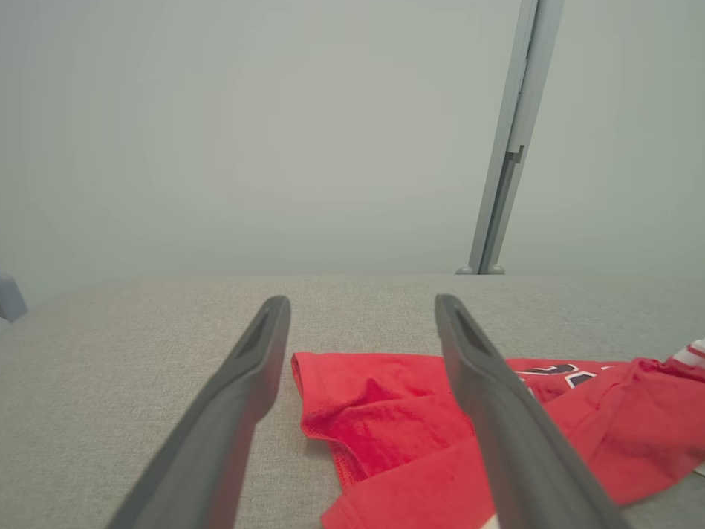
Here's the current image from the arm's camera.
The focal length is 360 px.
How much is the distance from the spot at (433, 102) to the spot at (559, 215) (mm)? 372 millimeters.
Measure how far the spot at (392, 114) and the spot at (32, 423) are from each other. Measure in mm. 632 millimeters.
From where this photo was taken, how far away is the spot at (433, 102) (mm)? 656 millimeters.
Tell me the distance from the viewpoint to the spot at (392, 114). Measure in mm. 658 millimeters.
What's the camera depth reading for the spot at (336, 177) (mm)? 701 millimeters.
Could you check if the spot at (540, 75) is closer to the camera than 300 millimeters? No.
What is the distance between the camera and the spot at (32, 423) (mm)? 261 millimeters.
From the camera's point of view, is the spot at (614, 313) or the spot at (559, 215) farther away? The spot at (559, 215).
